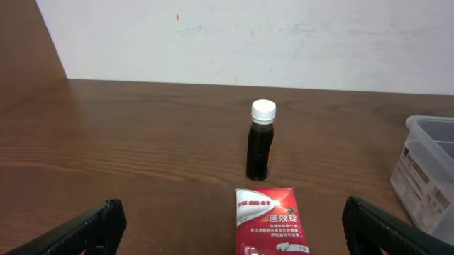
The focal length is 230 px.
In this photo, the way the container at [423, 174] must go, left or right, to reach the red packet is left.
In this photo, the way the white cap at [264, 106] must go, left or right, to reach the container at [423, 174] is right.
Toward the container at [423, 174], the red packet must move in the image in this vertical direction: up.
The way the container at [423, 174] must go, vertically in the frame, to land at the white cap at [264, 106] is up.
